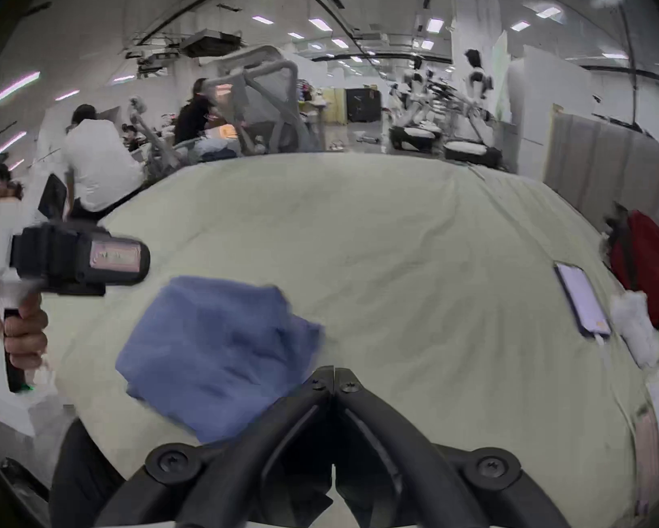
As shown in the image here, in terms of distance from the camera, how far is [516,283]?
0.27 m

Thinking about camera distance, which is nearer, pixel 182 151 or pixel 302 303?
pixel 302 303

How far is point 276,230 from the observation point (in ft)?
1.40

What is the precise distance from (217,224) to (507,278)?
0.56 meters

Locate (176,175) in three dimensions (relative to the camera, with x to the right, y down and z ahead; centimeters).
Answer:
(-84.6, -48.6, 103.8)

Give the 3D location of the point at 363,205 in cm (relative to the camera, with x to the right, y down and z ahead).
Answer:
(7.4, -12.8, 49.0)

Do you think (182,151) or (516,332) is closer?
(516,332)

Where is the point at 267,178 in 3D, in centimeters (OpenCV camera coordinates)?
(-20.6, -27.9, 70.8)

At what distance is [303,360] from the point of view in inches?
7.85

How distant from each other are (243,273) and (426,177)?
59.7 centimetres

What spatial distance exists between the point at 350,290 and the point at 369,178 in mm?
451

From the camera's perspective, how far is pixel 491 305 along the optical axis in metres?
0.25

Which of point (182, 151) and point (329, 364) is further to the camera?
point (182, 151)

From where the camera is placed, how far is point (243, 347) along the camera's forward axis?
19.2 centimetres

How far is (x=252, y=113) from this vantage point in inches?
38.30

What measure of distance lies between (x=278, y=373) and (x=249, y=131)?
1.26 metres

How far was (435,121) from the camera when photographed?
3088 millimetres

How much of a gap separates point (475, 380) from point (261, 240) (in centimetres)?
38.1

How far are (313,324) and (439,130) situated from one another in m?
4.06

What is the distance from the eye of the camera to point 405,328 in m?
0.24

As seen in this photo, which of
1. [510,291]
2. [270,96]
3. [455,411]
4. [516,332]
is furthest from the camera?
[270,96]

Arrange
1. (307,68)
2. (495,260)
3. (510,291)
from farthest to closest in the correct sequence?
(307,68) > (495,260) > (510,291)

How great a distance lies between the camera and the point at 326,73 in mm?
5151
